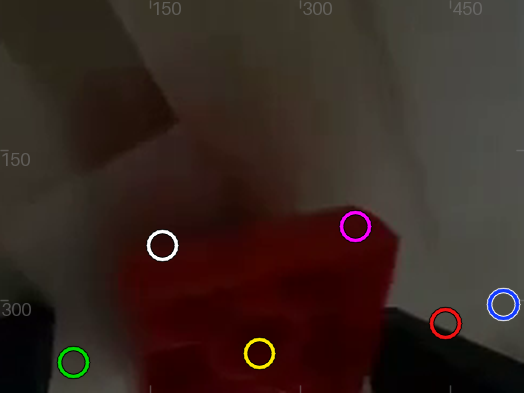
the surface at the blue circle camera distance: 13.3 centimetres
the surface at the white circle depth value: 9.5 centimetres
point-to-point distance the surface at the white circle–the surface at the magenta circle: 2.6 centimetres
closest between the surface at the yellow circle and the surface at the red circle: the surface at the yellow circle
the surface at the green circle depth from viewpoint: 10.3 centimetres
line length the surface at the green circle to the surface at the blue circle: 7.7 centimetres
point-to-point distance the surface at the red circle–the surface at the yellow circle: 5.2 centimetres
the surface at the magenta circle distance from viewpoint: 8.9 centimetres
